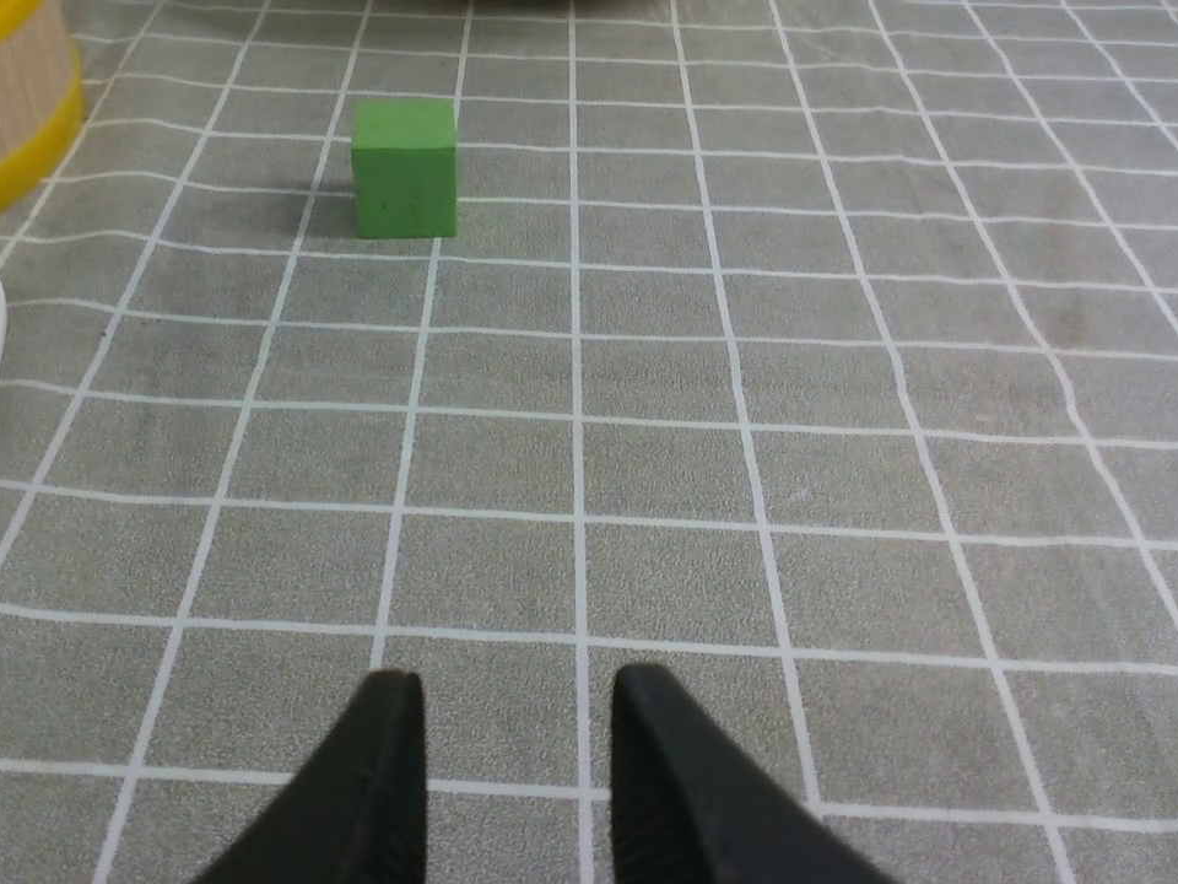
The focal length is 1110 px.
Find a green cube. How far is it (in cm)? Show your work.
Pixel: (401, 139)
Endpoints: (403, 100), (403, 237)
Apparent size = 237 - 100 = 137 px
True size ~ 4.7 cm
Depth = focal length * true size / apparent size = 1110 * 4.7 / 137 = 38.1 cm
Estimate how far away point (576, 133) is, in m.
0.440
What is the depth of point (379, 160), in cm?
36.6
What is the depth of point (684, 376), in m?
0.332
